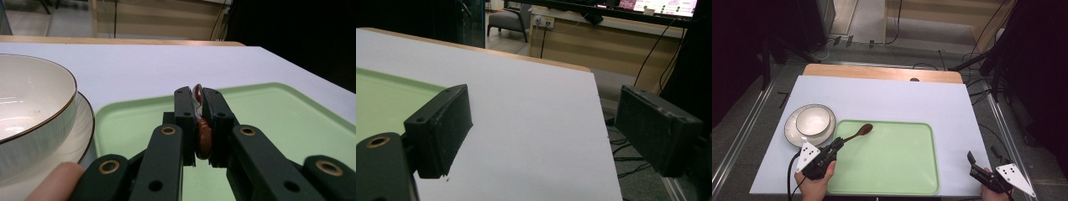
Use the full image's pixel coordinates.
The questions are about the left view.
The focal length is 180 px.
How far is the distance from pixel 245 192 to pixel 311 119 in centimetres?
31.6

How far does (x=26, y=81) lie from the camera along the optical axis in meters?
0.169

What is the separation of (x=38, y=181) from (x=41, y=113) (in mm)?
60

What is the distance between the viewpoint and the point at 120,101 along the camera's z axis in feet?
0.763

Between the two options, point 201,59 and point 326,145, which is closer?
point 326,145

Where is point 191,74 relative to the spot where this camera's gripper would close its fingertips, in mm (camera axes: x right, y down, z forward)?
(18, -54, 258)

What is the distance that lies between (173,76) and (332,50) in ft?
2.981

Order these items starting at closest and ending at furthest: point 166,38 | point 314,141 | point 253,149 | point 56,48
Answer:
point 253,149, point 314,141, point 56,48, point 166,38

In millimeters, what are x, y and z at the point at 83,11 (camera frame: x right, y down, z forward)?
(-1538, -1458, 2942)

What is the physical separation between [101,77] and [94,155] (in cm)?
15.9

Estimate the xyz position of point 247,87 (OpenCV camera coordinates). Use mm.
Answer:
(130, -25, 343)

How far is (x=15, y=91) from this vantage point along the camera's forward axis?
168 millimetres

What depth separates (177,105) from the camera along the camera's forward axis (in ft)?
0.306

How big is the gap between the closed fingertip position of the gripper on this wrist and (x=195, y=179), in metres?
0.101

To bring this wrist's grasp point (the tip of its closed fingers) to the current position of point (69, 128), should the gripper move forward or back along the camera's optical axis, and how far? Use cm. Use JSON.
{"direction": "forward", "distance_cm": 2.8}

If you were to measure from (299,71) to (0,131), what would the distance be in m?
0.621

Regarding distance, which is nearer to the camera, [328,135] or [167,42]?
[328,135]

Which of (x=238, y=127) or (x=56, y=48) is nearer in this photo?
(x=238, y=127)

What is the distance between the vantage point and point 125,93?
0.911 feet

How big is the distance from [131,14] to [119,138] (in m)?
1.480

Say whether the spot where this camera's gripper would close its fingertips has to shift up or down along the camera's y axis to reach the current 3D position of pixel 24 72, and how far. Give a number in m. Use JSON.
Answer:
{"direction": "up", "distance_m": 0.028}

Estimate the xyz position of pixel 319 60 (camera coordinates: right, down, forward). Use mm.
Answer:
(708, -201, 905)

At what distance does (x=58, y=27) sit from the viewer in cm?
220.1

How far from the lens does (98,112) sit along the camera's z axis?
21.1 cm

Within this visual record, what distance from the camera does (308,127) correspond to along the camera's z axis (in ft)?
0.941

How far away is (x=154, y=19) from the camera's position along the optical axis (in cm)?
154.2

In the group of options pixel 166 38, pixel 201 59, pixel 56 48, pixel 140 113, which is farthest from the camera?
pixel 166 38
